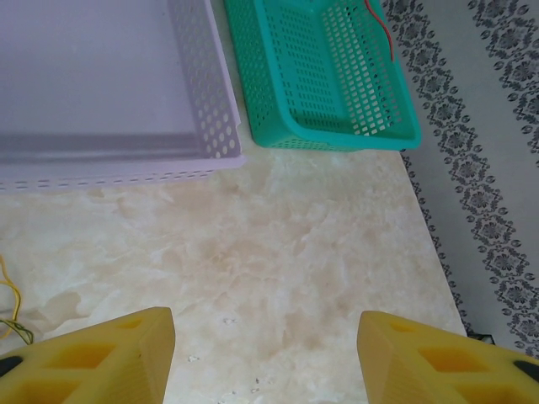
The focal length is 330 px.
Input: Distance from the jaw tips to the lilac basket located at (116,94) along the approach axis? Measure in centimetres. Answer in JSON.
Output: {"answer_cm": 30.1}
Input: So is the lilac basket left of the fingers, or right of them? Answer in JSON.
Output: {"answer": "left"}
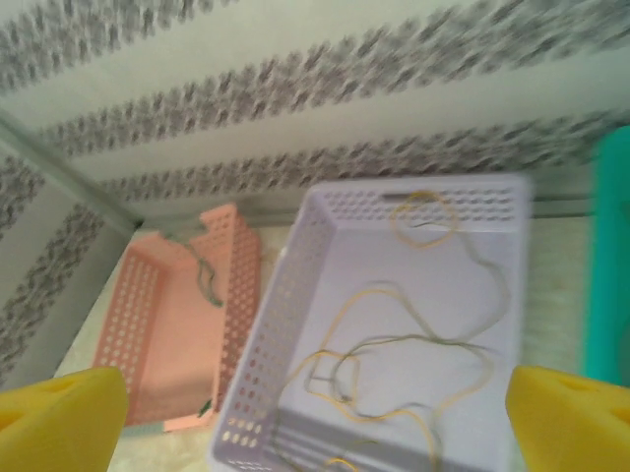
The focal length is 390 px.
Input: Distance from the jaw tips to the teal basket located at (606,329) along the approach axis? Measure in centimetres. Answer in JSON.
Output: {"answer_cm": 14.2}
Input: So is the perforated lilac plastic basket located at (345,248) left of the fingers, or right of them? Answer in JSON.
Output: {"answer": "right"}
